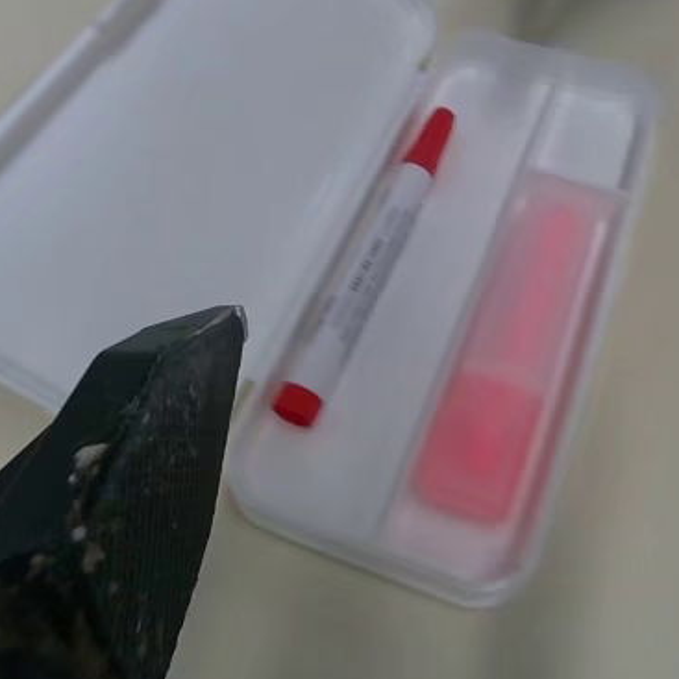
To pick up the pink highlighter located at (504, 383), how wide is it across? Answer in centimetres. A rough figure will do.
3 cm

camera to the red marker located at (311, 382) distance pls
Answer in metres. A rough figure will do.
0.20 m

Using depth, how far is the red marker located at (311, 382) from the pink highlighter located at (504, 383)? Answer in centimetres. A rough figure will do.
5 cm

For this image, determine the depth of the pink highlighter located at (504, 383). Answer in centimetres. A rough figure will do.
20 cm

